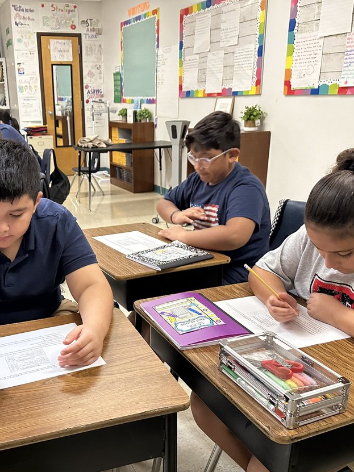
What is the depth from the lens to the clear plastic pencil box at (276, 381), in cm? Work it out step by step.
Edge pixels: (221, 342), (338, 414)
True span across the view ≈ 27.1 cm
Span in pixels = √((338 − 221)² + (414 − 342)²) = 137 px
Focal length ≈ 450 px
Distance = focal length × true span ÷ span in pixels = 450 × 27.1 ÷ 137 = 89.0 cm
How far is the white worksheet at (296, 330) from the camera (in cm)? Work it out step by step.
Edge pixels: (220, 300), (340, 339)
True span across the view ≈ 33.4 cm
Span in pixels = √((340 − 220)² + (339 − 300)²) = 126 px
Distance = focal length × true span ÷ span in pixels = 450 × 33.4 ÷ 126 = 119.3 cm
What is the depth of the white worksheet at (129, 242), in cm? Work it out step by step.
Edge pixels: (93, 238), (166, 244)
True span across the view ≈ 32.3 cm
Span in pixels = √((166 − 93)² + (244 − 238)²) = 73 px
Distance = focal length × true span ÷ span in pixels = 450 × 32.3 ÷ 73 = 199.1 cm
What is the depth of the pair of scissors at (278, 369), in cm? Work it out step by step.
Edge pixels: (258, 363), (303, 369)
True span across the view ≈ 9.2 cm
Span in pixels = √((303 − 258)² + (369 − 363)²) = 45 px
Distance = focal length × true span ÷ span in pixels = 450 × 9.2 ÷ 45 = 92.0 cm
